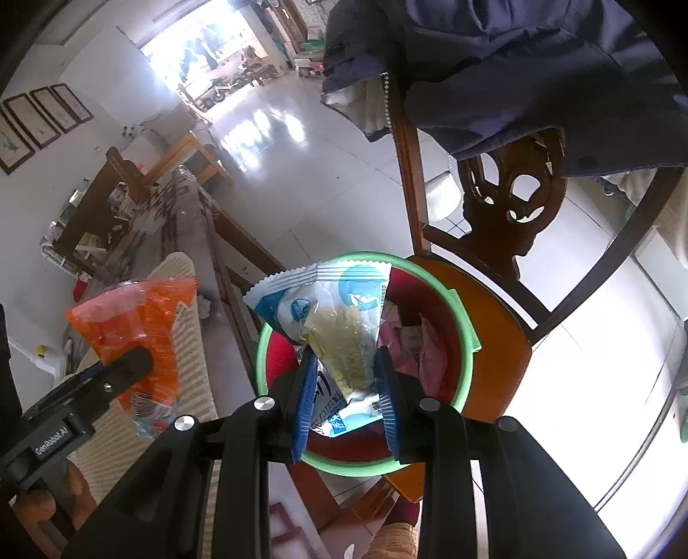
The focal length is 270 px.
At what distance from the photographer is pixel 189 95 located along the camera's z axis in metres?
3.272

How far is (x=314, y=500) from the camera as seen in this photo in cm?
20.2

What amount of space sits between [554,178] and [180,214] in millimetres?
593

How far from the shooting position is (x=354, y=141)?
1589 mm

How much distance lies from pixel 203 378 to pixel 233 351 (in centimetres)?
4.8

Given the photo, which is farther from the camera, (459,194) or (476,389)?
(459,194)

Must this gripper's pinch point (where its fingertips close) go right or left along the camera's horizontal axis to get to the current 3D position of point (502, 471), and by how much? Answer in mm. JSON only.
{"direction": "right", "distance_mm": 40}

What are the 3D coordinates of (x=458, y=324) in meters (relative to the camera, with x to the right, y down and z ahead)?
(0.117, 0.036, 0.253)

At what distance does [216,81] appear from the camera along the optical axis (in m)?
3.453

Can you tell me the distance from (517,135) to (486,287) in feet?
1.179

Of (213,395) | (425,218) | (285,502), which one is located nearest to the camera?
(285,502)

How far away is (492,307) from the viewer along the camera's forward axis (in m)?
0.479

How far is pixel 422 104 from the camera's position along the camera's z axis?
25.9cm

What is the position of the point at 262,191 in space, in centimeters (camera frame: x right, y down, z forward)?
(-56.9, -67.7, 168.3)

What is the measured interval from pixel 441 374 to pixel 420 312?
0.307ft

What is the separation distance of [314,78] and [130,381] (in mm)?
3738

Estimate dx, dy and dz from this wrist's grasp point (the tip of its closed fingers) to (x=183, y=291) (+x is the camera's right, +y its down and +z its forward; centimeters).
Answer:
(-12.4, -3.5, 4.7)

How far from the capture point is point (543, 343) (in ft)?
2.385

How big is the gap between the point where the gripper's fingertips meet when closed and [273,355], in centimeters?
21.3

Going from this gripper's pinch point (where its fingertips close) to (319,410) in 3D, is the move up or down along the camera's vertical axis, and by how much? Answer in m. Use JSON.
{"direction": "down", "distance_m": 0.019}

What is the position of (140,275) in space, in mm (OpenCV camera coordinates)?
(-383, -27, 386)

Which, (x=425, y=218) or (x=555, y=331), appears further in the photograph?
(x=555, y=331)

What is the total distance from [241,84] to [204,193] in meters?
5.114

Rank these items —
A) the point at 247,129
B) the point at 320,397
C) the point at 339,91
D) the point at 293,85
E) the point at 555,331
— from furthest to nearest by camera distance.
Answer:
the point at 293,85 → the point at 247,129 → the point at 555,331 → the point at 339,91 → the point at 320,397

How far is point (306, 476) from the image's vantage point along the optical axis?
8.74 inches

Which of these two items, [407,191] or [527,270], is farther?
[527,270]

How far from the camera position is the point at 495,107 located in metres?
0.181
